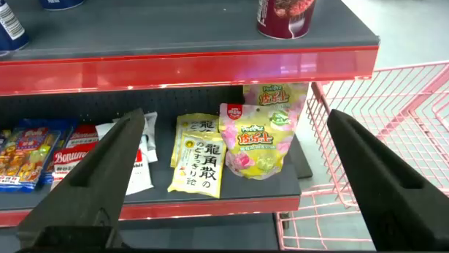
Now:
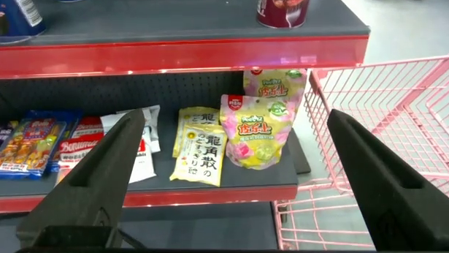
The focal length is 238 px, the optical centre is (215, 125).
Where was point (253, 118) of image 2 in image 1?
[254, 128]
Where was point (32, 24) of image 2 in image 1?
[12, 37]
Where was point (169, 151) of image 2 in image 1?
[167, 161]
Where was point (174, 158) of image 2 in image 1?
[172, 168]
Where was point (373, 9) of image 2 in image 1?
[374, 8]
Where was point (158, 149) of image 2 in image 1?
[155, 159]
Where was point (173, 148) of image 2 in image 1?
[171, 157]
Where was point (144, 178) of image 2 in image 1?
[141, 189]
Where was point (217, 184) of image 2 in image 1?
[217, 196]
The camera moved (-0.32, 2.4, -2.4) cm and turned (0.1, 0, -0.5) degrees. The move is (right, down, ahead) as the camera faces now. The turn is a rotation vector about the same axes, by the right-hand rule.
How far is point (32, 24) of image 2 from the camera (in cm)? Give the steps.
Same point in image 1: (12, 37)
Lens distortion: small
With the camera's turn undone = (12, 37) rotated by (-0.1, 0, 0.5) degrees = (13, 36)
Parallax in x = 13 − 32 = -19 px
Pixels from centre = 13 − 215 = -202 px
Depth = (focal length × move right − pixels from centre × move ahead) ÷ parallax = (238 × (-0.32) − (-202) × (-2.4)) ÷ (-19) = (-76.16 − 484.8) ÷ (-19) = -560.96 ÷ (-19) = 29.5 cm
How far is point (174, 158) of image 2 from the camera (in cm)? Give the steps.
Same point in image 1: (172, 168)
Lens distortion: small
With the camera's turn undone = (172, 168) rotated by (-0.1, 0, 0.5) degrees = (172, 168)
Parallax in y = 168 − 158 = 10 px
Pixels from centre = 168 − 125 = 43 px
Depth = (focal length × move down − pixels from centre × move ahead) ÷ parallax = (238 × 2.4 − 43 × (-2.4)) ÷ 10 = (571.2 − (-103.2)) ÷ 10 = 674.4 ÷ 10 = 67.4 cm
